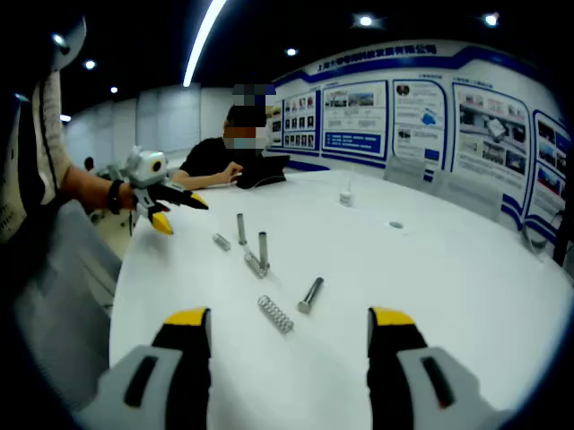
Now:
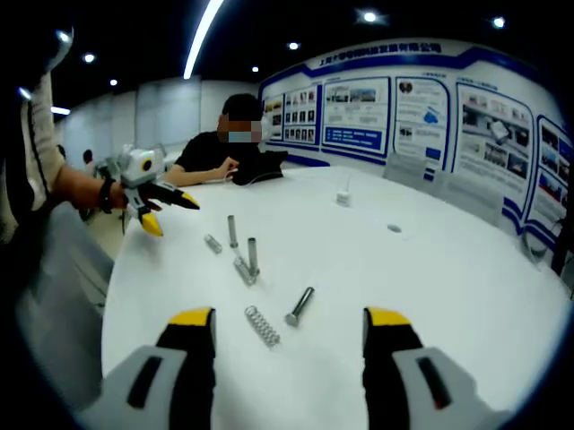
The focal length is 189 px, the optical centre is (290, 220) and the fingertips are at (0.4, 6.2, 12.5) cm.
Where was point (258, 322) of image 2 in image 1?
[271, 311]
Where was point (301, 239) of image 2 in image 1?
[308, 236]
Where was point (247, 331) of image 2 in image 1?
[260, 320]
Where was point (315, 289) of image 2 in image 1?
[324, 279]
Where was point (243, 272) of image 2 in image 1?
[254, 266]
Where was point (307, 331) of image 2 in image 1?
[317, 320]
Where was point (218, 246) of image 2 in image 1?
[227, 244]
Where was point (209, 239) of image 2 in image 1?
[217, 238]
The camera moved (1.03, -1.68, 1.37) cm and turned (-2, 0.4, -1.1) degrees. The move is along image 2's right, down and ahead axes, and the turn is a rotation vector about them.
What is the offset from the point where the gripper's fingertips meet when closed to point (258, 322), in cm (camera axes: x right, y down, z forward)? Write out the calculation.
Match in image 1: (271, 311)
Lens distortion: too large to triangulate
Depth by eye ≈ 18.8 cm
Right of the camera ≈ -3.6 cm
Down from the camera ≈ 11.5 cm
From the fingertips = (right, down, depth) - fingertips = (-3.6, 11.5, 18.8) - (0.4, 6.2, 12.5) = (-4.0, 5.3, 6.3) cm
Between the fingers? no
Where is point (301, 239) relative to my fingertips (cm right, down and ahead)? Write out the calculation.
Match in image 1: (308, 236)
Lens distortion: small
With the camera's turn undone = (308, 236) rotated by (2, -0.4, 1.1) degrees = (306, 230)
Shift in y = 230 - 239 = -9 px, too small to triangulate
Depth by eye ≈ 36.0 cm
Right of the camera = (x - centre x) · depth / focal length = (301 - 290) · 36.0 / 189 = 2.1 cm
Down from the camera = (y - centre y) · depth / focal length = (239 - 220) · 36.0 / 189 = 3.6 cm
From the fingertips = (right, down, depth) - fingertips = (2.1, 3.6, 36.0) - (0.4, 6.2, 12.5) = (1.7, -2.6, 23.5) cm
Between the fingers? no
